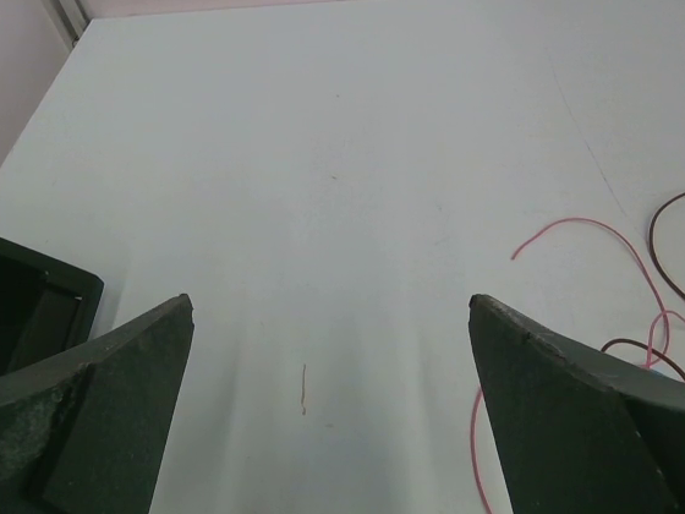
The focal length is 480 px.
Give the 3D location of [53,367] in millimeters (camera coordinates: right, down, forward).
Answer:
(-56, 22, 91)

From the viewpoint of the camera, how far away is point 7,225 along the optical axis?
31.6 cm

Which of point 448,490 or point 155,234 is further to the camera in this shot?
point 155,234

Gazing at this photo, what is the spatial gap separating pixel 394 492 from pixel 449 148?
0.727 ft

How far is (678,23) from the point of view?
400 millimetres

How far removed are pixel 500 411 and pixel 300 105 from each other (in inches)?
11.87

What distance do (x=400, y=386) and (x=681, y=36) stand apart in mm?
380

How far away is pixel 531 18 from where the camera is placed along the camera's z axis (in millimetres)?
419

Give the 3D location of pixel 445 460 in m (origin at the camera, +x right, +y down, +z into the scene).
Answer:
(0.046, 0.091, 0.213)

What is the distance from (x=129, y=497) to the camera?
0.105 meters

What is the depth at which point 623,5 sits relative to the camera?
1.387ft

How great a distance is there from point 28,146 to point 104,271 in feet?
0.518

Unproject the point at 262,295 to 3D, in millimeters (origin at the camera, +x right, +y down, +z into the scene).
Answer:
(-45, 22, 271)

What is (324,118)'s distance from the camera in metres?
0.360

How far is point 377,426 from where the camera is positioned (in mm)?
224

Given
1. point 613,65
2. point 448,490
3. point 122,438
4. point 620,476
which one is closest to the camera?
point 620,476

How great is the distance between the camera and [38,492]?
7.3 cm

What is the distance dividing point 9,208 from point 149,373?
287 mm

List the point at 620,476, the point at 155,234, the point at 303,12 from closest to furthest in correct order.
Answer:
the point at 620,476 → the point at 155,234 → the point at 303,12

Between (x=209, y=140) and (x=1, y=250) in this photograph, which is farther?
(x=209, y=140)

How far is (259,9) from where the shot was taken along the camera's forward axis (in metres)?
0.462

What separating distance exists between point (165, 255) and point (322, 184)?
110mm

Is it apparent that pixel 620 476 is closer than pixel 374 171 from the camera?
Yes
